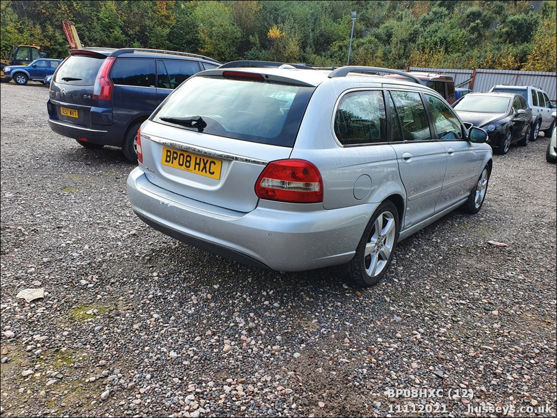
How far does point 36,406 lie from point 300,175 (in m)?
1.89

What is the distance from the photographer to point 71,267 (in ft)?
11.0

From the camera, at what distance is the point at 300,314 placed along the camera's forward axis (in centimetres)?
292

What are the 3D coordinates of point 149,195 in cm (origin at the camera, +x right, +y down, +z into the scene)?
(-99, -10, 308)

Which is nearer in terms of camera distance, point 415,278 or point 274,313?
point 274,313

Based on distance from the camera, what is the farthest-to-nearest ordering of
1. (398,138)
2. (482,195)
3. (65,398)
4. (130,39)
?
(130,39) > (482,195) > (398,138) > (65,398)

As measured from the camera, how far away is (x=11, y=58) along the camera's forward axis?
23656 mm

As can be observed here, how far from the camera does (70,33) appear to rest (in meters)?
16.2

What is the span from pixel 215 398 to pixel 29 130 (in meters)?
9.29

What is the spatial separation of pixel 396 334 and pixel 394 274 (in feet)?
3.13

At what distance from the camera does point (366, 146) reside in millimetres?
3037

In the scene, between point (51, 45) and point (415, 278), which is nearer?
point (415, 278)

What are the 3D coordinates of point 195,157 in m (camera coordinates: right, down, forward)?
(-0.59, -0.37, 2.84)

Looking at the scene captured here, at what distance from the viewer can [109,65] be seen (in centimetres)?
621

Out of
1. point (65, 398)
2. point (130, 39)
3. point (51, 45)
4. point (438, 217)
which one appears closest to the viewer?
point (65, 398)

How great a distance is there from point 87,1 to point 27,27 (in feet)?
17.2

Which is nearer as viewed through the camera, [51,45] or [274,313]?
[274,313]

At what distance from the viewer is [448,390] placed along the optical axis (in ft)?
7.63

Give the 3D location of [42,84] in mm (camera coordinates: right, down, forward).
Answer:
(-14380, -7584, 24375)

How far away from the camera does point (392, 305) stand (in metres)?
3.15

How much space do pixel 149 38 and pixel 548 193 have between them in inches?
1308

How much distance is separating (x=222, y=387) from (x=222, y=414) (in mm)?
179

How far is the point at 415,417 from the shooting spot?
6.98ft
